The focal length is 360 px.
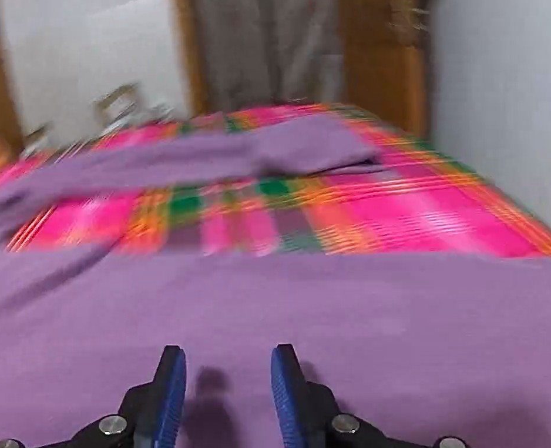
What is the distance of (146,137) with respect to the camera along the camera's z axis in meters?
0.58

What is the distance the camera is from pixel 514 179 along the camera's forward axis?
2.960 ft

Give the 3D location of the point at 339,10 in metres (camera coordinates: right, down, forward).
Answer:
(0.375, -1.152, 1.690)

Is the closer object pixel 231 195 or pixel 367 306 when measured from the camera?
pixel 367 306

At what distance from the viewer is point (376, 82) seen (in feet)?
4.31

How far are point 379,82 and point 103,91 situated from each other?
4.275 ft

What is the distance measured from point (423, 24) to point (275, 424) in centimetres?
153.7

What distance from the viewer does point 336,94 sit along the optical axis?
201.9 cm

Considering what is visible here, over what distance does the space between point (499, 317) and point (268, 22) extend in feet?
6.63

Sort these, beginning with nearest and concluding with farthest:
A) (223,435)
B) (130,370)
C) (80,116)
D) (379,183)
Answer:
(223,435), (130,370), (379,183), (80,116)

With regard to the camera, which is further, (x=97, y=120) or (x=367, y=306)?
(x=97, y=120)

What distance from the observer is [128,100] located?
4.999ft

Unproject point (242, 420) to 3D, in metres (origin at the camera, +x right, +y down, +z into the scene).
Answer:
(-0.010, 0.070, 0.116)

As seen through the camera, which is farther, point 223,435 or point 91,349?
point 91,349

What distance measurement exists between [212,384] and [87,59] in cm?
188.1

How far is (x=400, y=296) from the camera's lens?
0.554 ft

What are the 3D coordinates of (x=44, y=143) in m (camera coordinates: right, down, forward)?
(-1.175, -0.450, 1.562)

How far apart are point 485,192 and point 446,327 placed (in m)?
0.19

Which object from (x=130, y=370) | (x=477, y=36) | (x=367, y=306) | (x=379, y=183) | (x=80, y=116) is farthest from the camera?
(x=80, y=116)

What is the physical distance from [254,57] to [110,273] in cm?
193.2

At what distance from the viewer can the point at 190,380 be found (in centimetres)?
13.3

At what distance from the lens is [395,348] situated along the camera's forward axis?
0.461 ft

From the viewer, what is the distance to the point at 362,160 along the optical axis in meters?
0.34
